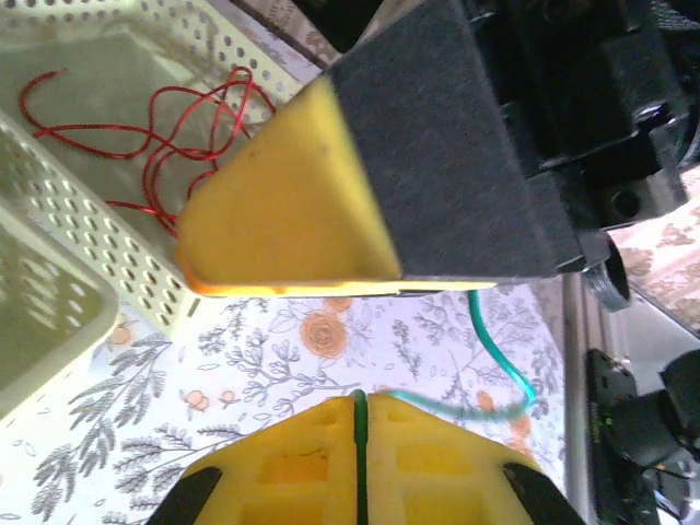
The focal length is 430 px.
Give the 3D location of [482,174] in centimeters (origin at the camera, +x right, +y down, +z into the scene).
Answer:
(2.2, -1.5, 7.3)

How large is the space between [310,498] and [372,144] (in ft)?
0.171

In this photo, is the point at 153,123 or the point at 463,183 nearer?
the point at 463,183

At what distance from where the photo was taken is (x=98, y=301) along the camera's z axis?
0.189m

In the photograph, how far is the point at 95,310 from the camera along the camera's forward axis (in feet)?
0.643

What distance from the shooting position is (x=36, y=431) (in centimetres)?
21.5

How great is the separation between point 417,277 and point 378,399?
0.033 meters

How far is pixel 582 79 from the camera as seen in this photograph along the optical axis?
84 millimetres

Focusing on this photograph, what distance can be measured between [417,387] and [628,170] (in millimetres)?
284

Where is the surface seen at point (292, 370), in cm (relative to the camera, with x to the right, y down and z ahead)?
(-4.4, 7.7, 30.5)

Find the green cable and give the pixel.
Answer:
[359, 427]

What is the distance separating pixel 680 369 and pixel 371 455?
41.9 cm

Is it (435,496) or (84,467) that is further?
(84,467)

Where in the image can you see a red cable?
[153,129]

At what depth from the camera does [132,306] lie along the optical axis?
0.273 m

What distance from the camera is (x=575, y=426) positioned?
42.1 cm

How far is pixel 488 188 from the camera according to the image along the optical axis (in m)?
0.073

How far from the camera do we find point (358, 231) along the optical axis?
0.066 meters

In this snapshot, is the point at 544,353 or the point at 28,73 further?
the point at 544,353
